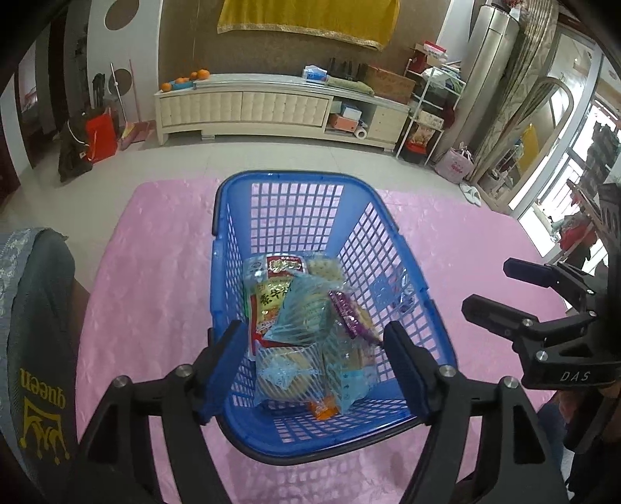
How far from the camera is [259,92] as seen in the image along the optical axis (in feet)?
3.578

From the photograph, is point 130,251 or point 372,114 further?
point 372,114

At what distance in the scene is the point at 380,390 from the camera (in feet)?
0.688

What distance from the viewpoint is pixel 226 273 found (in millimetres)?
183

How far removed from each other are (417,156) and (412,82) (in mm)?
577

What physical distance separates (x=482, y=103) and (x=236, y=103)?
175.3cm

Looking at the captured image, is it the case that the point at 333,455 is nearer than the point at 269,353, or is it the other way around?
the point at 333,455

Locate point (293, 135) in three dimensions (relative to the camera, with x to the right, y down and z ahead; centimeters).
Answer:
(-13.4, -79.6, 137.1)

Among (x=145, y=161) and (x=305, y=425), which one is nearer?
(x=305, y=425)

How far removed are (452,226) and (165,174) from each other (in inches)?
50.44

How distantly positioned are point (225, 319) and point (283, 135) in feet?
4.837

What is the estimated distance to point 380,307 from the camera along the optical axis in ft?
0.786

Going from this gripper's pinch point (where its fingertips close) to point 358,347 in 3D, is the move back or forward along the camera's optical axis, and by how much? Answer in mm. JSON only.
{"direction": "forward", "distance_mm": 69}

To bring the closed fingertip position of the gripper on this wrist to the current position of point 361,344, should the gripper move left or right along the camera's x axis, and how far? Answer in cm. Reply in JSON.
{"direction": "right", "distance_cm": 4.2}

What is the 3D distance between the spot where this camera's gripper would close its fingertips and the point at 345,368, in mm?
89

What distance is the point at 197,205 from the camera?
362mm

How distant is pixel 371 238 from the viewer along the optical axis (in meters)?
0.259

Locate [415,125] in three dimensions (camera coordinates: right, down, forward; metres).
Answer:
(0.713, -0.953, 1.391)

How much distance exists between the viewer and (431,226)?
46.0cm

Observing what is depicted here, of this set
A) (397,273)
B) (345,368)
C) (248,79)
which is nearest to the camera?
(345,368)

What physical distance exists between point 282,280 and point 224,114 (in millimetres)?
1336

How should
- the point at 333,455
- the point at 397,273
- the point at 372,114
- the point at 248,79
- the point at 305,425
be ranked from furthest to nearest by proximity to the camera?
1. the point at 372,114
2. the point at 248,79
3. the point at 397,273
4. the point at 305,425
5. the point at 333,455

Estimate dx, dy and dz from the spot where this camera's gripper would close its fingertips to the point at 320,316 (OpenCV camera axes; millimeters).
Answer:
(6, 18, 90)

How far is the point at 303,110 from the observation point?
124.6 centimetres

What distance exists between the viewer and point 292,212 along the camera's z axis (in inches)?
11.30

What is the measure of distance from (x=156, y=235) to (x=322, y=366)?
305 millimetres

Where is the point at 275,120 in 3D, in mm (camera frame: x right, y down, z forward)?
(-241, -854, 1272)
